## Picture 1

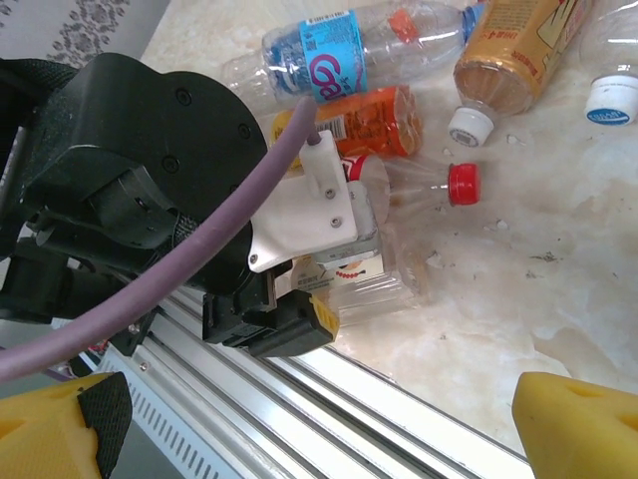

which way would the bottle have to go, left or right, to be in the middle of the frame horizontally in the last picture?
left

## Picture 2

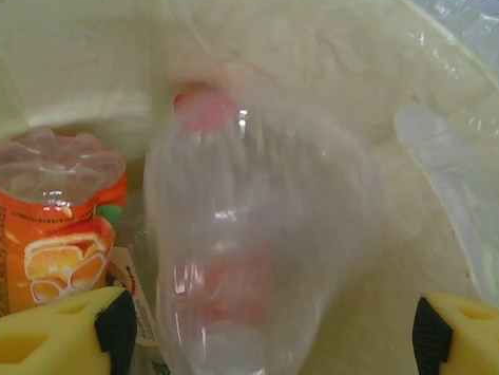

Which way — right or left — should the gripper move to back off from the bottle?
right

